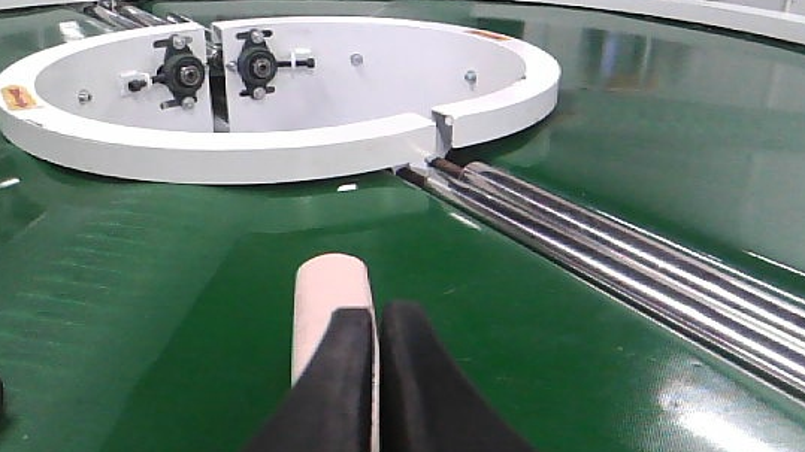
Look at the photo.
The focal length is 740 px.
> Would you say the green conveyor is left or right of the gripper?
left
